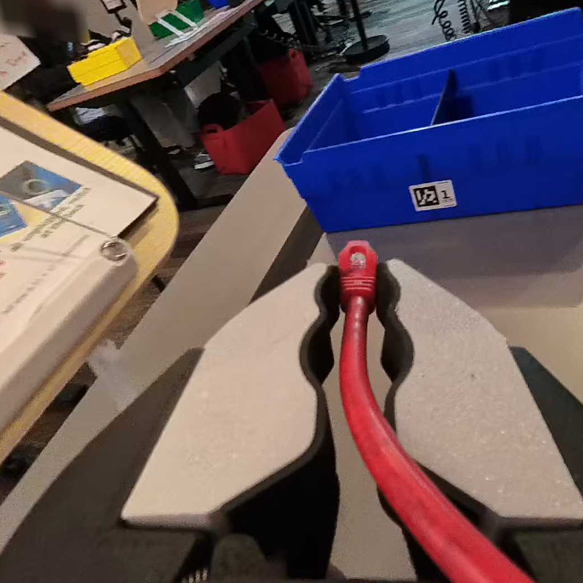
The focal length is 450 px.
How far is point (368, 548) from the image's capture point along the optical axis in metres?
0.245

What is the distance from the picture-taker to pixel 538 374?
0.260 feet

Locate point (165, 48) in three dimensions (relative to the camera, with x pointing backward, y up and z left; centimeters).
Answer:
(-243.3, 120.9, 59.9)

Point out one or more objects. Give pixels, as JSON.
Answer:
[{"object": "red cord", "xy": [356, 326]}]

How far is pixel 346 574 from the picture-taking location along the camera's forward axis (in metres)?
0.240

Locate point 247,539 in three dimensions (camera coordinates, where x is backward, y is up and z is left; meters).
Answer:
(-0.060, -0.033, 0.005)

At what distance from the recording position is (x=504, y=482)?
62mm

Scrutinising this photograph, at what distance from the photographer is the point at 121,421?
8.2 centimetres

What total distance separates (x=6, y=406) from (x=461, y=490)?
0.184 m

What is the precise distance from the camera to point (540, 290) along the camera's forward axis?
1.056 ft

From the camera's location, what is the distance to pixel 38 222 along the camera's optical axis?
0.805 ft

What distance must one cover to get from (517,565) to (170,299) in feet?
1.692

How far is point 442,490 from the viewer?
63mm
